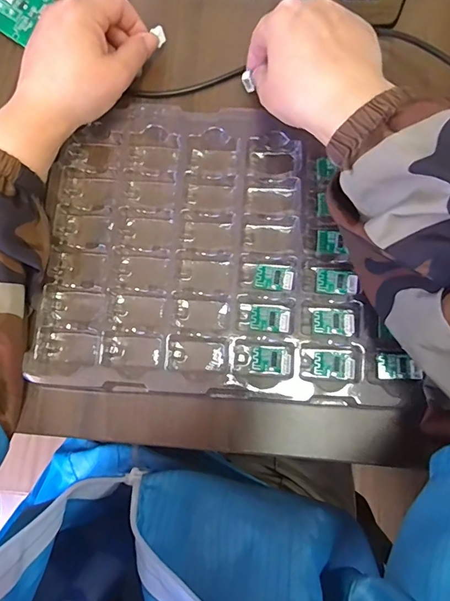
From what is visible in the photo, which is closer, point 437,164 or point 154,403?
point 437,164

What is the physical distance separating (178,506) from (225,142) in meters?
0.256

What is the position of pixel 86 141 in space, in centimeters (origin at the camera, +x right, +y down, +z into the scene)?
(-11.0, -12.6, 34.2)

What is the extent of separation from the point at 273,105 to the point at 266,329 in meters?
0.148

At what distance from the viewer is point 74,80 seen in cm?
28.7

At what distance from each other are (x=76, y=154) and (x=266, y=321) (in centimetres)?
19.3

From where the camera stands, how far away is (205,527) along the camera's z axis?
9.91 inches

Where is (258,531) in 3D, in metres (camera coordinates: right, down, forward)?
(0.018, 0.125, 0.234)

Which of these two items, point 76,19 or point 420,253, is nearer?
point 420,253

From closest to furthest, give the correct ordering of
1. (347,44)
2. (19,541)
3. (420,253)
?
(19,541), (420,253), (347,44)

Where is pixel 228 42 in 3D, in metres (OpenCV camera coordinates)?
(0.002, -0.211, 0.354)

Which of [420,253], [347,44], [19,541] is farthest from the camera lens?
[347,44]

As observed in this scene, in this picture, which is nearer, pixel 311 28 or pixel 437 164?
pixel 437 164

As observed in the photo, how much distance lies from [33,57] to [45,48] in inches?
0.52

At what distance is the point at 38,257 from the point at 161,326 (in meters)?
0.094

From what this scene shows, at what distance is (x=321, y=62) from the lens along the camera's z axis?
0.792 feet

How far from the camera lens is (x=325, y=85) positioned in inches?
9.48

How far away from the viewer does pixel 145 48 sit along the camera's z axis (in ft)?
1.073

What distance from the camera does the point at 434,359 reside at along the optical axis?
24.1 cm

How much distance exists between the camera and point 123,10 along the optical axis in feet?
1.026

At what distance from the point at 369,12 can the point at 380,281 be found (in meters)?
0.221

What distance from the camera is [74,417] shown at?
0.996 feet

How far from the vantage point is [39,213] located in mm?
294
